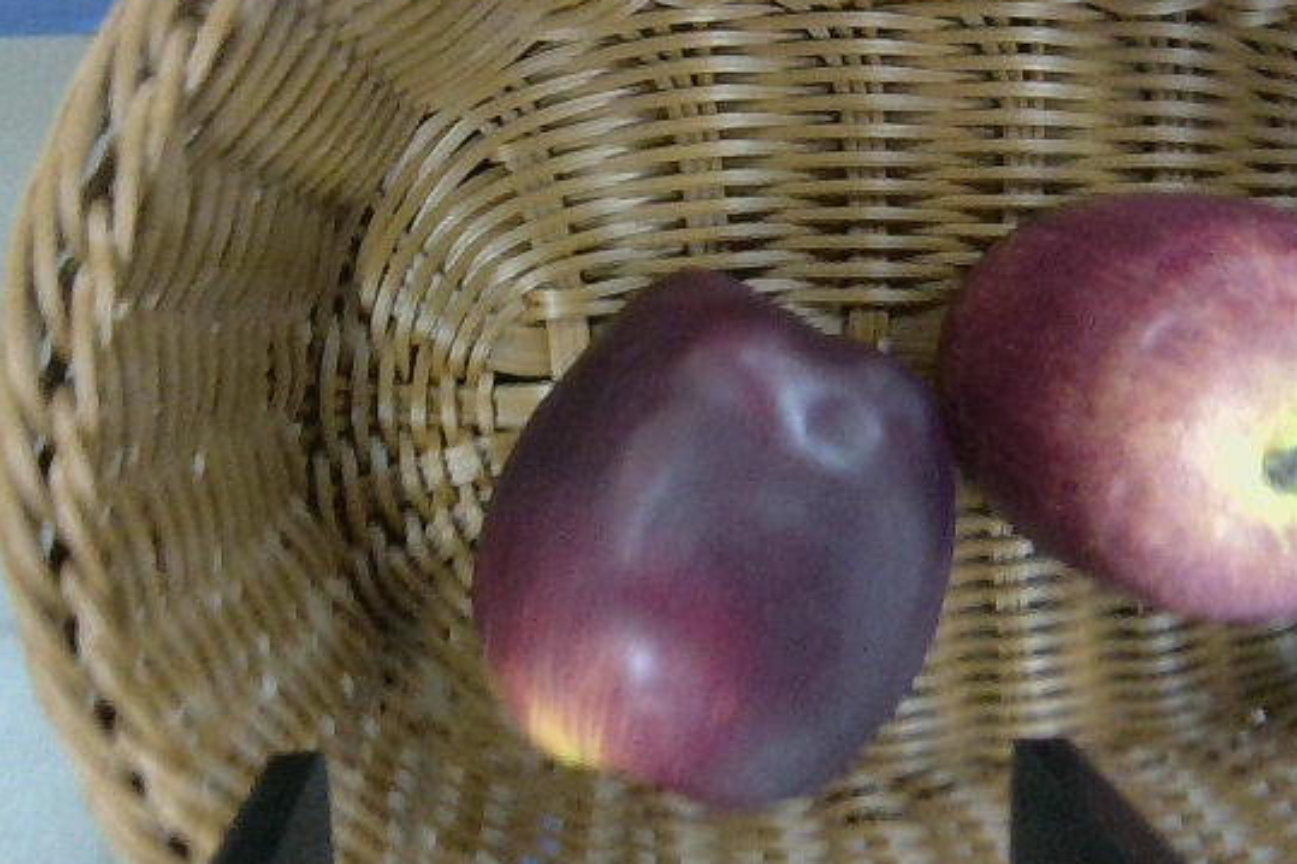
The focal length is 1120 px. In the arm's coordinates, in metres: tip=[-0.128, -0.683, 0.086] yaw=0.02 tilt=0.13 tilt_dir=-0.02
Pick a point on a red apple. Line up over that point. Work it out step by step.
Red apple: pixel (1144, 345)
Where the gripper would land: (658, 763)
Offset right in the picture ≈ 0.078 m
Offset up in the picture ≈ 0.057 m
Picture right, in the arm's axes = (cos(yaw), sin(yaw)) = (cos(0.02), sin(0.02)) = (1.000, 0.020)
Picture up, in the arm's axes = (-sin(yaw), cos(yaw)) = (-0.020, 1.000)
Move = offset right * picture right + offset up * picture up = 0.078 * (1.000, 0.020) + 0.057 * (-0.020, 1.000) = (0.077, 0.059) m
Goal = tip + move = (-0.128, -0.683) + (0.077, 0.059) = (-0.051, -0.624) m
Length of the move = sqrt(0.077^2 + 0.059^2) = 0.097 m
Lined up already (within 0.02 m)? 0.097 >= 0.02, so no
